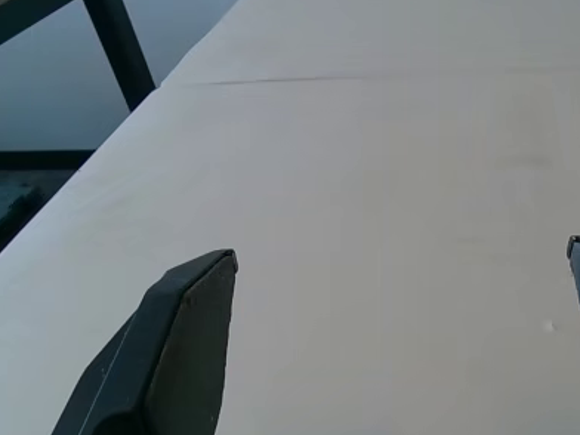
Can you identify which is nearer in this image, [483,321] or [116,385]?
[116,385]

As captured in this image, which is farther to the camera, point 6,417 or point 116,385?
point 6,417

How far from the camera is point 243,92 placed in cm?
45.8

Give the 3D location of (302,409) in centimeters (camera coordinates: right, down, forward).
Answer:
(0.5, 7.1, 21.4)

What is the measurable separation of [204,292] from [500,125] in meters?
0.28

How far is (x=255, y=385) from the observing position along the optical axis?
0.23 m

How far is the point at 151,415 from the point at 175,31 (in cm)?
161.9

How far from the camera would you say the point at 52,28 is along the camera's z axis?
1719mm

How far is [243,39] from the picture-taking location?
0.56 meters

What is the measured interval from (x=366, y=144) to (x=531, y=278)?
0.491ft

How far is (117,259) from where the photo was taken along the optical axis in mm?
315

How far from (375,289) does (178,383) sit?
0.17 m

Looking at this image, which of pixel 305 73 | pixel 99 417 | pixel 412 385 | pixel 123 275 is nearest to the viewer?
pixel 99 417

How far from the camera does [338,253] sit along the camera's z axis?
0.922 feet

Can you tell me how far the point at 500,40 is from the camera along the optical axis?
0.44 meters

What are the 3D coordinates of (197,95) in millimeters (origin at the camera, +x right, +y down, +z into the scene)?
(-71, -95, 473)

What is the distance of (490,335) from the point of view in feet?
0.72

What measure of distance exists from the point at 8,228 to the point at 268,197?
1.73 m

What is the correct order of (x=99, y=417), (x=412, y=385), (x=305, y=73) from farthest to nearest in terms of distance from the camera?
(x=305, y=73), (x=412, y=385), (x=99, y=417)

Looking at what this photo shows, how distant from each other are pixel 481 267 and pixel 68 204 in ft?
0.82

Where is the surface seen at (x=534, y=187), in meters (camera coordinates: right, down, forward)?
(0.126, -0.016, 0.289)

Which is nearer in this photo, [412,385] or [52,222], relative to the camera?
[412,385]

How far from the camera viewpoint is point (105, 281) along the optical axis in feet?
0.99
